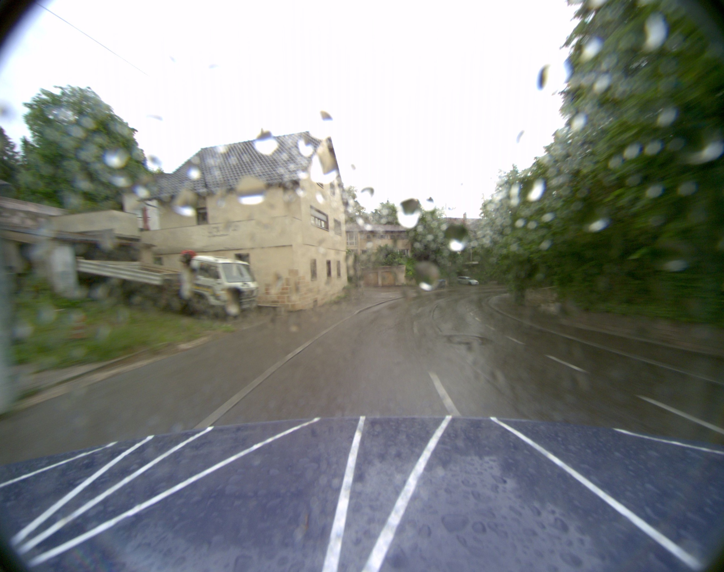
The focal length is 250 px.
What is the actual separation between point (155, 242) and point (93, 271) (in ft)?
16.6

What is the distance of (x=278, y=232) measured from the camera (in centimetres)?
1226

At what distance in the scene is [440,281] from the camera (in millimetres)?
36346

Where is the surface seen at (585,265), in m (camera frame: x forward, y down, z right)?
(8.20, -0.76, 7.15)

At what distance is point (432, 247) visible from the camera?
45459mm

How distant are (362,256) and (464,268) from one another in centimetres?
1881

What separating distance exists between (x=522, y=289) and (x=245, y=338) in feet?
51.6

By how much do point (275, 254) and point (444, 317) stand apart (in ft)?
28.4

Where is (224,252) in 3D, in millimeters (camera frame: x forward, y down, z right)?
(13136, -1893, -7197)

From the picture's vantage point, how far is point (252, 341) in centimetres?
715

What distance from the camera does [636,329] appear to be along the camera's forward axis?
661cm

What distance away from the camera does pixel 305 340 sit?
7399 mm

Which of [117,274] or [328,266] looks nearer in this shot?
[117,274]

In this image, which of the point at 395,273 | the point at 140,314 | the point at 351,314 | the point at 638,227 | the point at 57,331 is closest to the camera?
the point at 638,227

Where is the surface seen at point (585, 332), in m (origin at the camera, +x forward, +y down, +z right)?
(8.03, 1.37, 7.03)

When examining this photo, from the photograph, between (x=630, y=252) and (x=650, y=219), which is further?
(x=630, y=252)

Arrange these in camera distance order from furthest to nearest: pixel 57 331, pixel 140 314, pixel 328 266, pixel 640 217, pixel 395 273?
pixel 395 273, pixel 328 266, pixel 140 314, pixel 57 331, pixel 640 217

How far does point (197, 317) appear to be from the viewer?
895 centimetres

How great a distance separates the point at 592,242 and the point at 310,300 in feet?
39.3

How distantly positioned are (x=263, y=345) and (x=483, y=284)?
45.4 m

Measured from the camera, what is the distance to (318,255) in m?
15.4

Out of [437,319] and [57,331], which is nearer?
[57,331]

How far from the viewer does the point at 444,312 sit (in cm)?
1384
